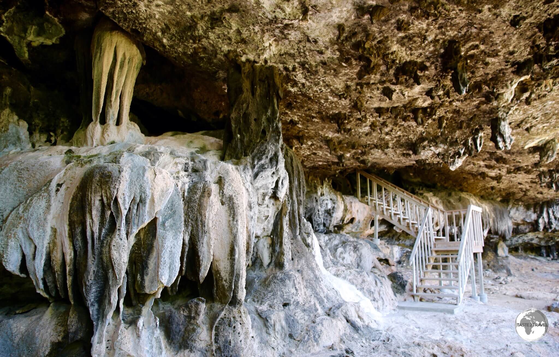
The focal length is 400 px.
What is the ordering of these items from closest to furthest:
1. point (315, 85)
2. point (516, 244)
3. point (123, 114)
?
point (123, 114) < point (315, 85) < point (516, 244)

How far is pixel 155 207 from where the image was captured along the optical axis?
3.72 metres

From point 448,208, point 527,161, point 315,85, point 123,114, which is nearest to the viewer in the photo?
point 123,114

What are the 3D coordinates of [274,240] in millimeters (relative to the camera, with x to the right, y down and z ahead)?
(-70, 962, 6254)

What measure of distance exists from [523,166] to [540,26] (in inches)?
275

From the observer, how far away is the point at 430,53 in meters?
5.67

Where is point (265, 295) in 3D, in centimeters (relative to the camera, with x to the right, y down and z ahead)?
(-19, 157, 545)

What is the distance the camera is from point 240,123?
566 cm

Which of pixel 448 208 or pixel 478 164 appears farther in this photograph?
pixel 448 208

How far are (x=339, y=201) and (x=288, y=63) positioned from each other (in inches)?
246

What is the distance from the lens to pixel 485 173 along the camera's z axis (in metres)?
11.7

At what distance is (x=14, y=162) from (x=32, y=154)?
0.92 feet

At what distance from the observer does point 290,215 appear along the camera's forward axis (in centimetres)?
711

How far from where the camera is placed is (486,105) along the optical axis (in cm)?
705

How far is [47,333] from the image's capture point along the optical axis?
3.41 meters

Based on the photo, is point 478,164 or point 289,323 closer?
point 289,323

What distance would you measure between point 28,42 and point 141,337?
4.20 meters

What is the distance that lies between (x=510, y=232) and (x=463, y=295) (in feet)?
21.8

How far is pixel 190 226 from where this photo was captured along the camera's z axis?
4.12 m

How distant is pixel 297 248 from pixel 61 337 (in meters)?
3.95

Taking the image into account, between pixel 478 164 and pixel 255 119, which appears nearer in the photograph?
pixel 255 119

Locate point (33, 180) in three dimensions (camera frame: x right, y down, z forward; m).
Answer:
(-2.27, 0.02, 3.73)

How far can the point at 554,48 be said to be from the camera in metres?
5.40
